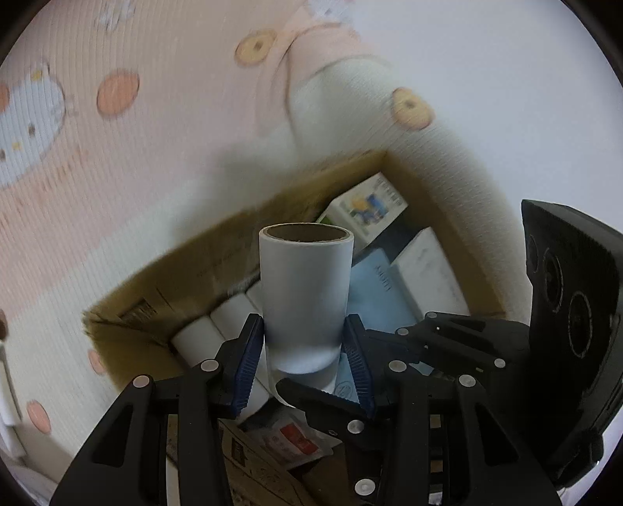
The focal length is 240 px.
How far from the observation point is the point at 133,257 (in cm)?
26.6

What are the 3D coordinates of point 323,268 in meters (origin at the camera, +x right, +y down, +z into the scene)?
(0.005, 0.006, 0.100)

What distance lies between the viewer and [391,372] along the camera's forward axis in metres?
0.073

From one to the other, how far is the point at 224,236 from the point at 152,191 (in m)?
0.255

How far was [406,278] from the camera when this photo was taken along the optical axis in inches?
8.38

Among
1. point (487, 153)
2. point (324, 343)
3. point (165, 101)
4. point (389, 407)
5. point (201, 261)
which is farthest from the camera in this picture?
point (165, 101)

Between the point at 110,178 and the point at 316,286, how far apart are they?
14.00 inches

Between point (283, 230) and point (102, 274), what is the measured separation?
0.980ft

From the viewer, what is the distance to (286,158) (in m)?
0.380

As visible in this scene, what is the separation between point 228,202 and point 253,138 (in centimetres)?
12.9

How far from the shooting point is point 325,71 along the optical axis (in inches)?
9.96

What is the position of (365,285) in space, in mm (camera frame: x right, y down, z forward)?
(49, 29, 212)

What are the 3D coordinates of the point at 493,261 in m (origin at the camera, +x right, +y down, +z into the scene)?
(0.207, 0.008, 0.216)

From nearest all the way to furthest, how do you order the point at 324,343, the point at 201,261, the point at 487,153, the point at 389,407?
the point at 389,407, the point at 324,343, the point at 201,261, the point at 487,153

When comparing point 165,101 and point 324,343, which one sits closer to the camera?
point 324,343

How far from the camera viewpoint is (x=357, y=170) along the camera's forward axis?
0.743 ft

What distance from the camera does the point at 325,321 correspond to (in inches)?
4.22

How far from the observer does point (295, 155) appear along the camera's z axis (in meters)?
0.372

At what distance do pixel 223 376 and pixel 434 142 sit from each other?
0.929 feet

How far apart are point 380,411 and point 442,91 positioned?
34.1 centimetres

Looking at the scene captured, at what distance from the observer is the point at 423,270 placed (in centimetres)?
22.3

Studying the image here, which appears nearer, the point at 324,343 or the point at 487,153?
the point at 324,343

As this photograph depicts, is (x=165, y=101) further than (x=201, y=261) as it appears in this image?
Yes
